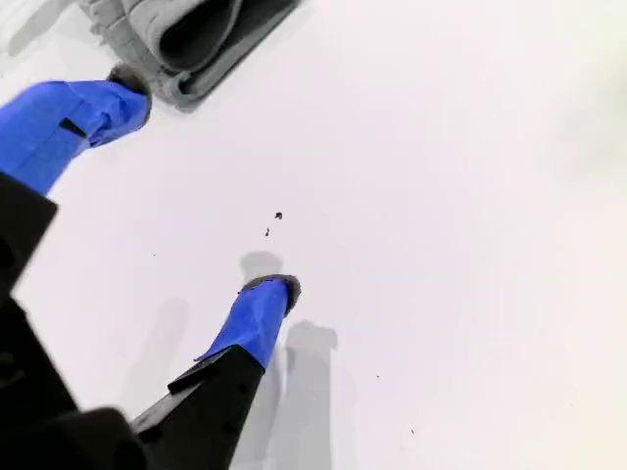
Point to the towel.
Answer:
(187, 40)

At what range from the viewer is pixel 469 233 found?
0.470 feet

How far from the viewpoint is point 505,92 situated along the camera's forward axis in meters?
0.153

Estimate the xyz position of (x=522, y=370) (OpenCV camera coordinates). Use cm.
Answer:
(5.8, 3.8, 12.5)

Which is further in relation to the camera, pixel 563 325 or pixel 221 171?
pixel 221 171

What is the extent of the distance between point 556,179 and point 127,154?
0.208m

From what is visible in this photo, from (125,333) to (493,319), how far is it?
153 millimetres

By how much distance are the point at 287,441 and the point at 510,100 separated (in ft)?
0.450

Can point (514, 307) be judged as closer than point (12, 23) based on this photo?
Yes

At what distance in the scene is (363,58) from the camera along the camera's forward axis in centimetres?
18.7

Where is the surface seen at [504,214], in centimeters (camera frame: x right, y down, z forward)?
(5.9, -0.6, 14.1)

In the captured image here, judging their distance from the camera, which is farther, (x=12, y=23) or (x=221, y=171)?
(x=12, y=23)

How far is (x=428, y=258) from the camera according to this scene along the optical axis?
0.481 feet

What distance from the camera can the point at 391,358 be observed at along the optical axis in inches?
5.57

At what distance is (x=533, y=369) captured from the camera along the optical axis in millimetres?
124

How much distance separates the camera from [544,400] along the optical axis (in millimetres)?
120

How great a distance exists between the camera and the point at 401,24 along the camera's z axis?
7.15 inches

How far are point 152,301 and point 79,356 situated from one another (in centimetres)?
4.7
